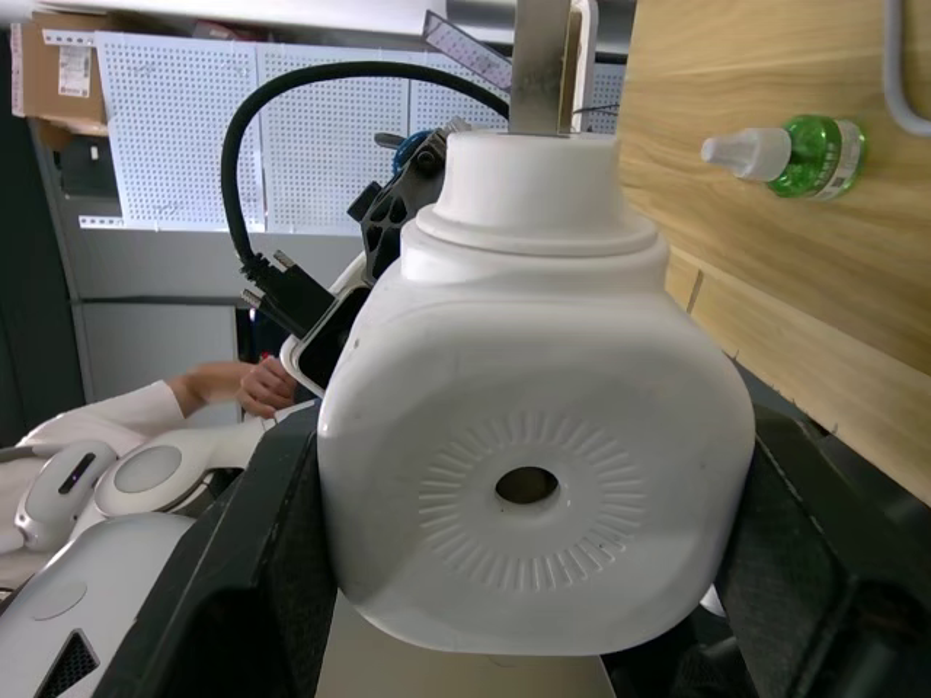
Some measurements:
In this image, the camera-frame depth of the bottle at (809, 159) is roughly 12.0 inches.
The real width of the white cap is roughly 1.0 inches.
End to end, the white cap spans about 1.8 inches.
